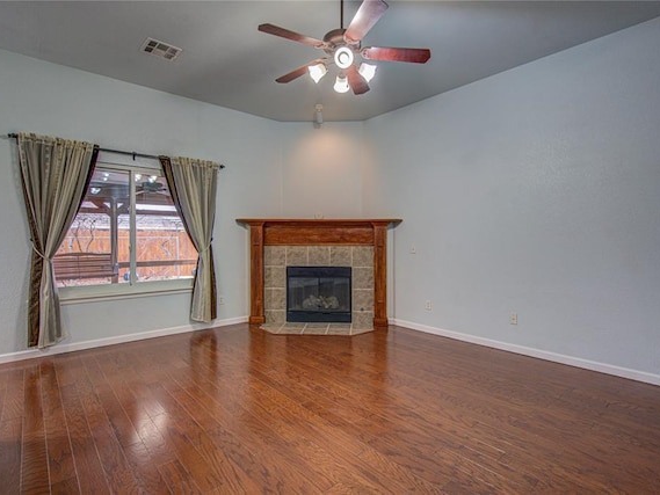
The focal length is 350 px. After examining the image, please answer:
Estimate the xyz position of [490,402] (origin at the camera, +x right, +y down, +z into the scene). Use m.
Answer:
(1.19, 1.15, 2.59)

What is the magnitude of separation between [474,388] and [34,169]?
4.57 meters

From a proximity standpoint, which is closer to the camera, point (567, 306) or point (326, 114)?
point (567, 306)

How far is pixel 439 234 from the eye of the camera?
14.6 feet

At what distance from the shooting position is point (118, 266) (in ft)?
14.0

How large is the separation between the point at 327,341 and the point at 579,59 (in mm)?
3846

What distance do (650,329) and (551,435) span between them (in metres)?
1.60

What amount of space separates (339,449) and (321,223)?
3382 millimetres

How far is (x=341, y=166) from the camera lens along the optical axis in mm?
5434

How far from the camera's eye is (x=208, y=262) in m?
4.73

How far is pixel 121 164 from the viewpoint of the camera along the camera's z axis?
4.19 metres

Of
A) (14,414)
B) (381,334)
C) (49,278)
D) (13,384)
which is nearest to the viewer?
(14,414)

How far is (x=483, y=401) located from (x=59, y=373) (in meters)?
3.64

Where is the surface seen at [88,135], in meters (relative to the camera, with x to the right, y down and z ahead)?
(-2.63, -1.23, 3.96)

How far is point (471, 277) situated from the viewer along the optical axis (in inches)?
162

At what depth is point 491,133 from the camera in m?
3.92

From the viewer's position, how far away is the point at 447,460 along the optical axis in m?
1.92

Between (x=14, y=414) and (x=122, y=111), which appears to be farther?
(x=122, y=111)

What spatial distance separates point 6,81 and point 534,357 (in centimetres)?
589

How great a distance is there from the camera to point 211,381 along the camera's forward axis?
3.04 m

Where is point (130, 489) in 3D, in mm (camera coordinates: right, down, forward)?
(-963, 1173, 1744)

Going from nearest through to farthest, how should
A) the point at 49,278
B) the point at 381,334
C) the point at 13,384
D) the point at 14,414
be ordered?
the point at 14,414 < the point at 13,384 < the point at 49,278 < the point at 381,334

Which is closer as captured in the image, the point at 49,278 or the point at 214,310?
the point at 49,278
